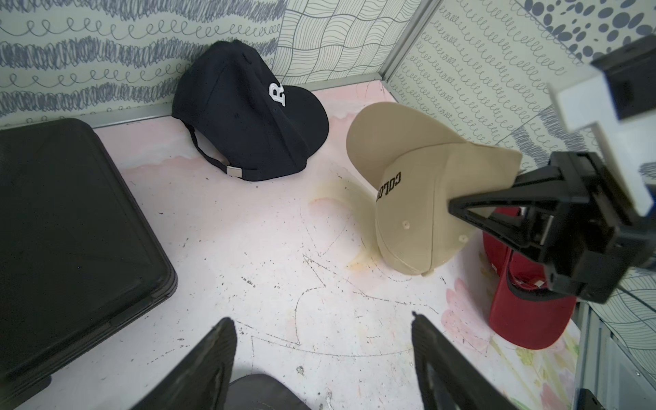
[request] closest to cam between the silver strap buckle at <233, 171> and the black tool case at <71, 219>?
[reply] the black tool case
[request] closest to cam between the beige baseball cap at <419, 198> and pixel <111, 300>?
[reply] pixel <111, 300>
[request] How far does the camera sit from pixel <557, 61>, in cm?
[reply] ~44.1 centimeters
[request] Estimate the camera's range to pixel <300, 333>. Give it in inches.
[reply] ~10.9 inches
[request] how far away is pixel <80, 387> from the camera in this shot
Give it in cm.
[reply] ~19.3 centimeters
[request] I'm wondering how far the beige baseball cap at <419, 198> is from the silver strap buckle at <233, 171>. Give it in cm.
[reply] ~24.0 centimeters
